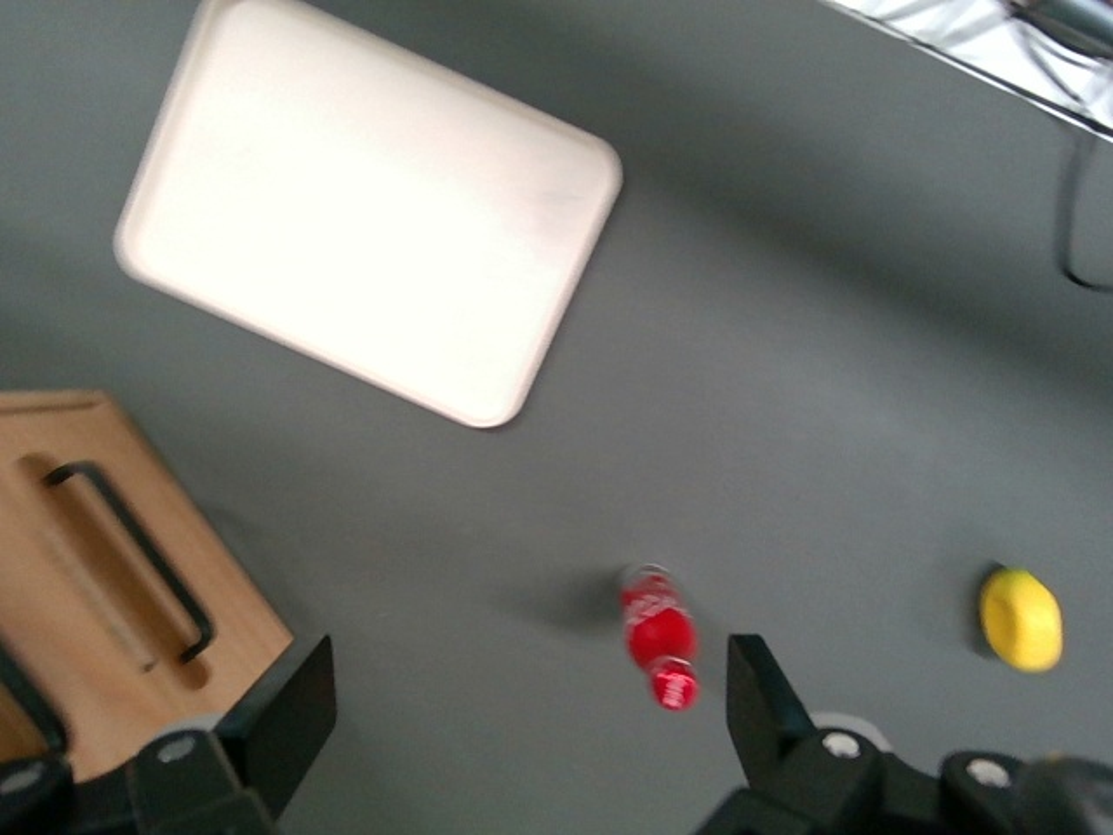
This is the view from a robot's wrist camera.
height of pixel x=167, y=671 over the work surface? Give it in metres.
about 0.153 m
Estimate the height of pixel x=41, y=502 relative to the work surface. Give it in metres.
about 0.146 m
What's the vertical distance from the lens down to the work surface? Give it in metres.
about 0.596 m
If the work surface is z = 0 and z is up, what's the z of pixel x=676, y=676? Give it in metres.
about 0.184 m
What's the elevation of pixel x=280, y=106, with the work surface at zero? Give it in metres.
about 0.000 m
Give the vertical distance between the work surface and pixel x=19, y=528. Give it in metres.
about 0.175 m
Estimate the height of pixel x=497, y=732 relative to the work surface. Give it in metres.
about 0.000 m
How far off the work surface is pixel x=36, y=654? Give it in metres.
about 0.227 m
